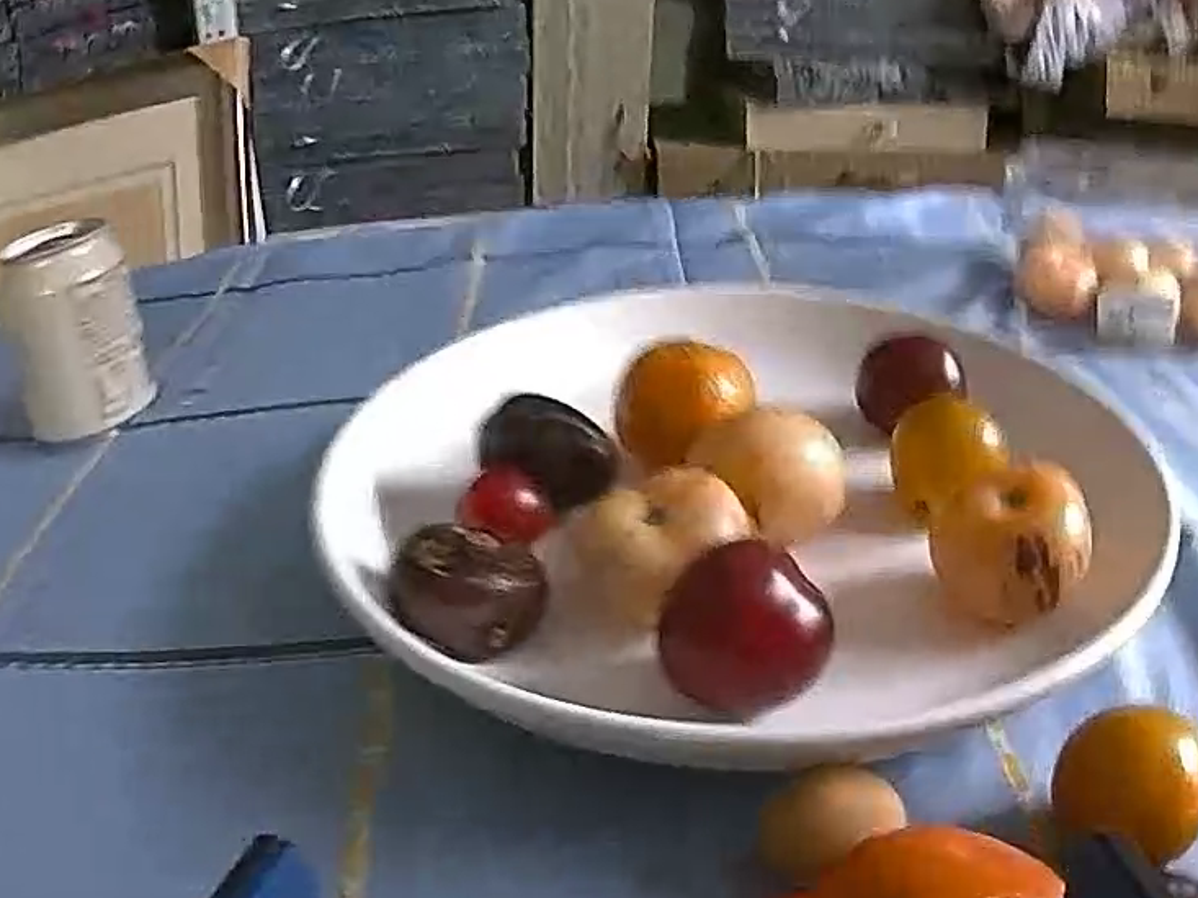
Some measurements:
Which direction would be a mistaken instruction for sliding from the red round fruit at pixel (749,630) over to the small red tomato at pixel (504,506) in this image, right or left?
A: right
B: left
A
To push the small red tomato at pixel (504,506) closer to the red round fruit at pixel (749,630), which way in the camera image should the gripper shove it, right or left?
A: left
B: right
B
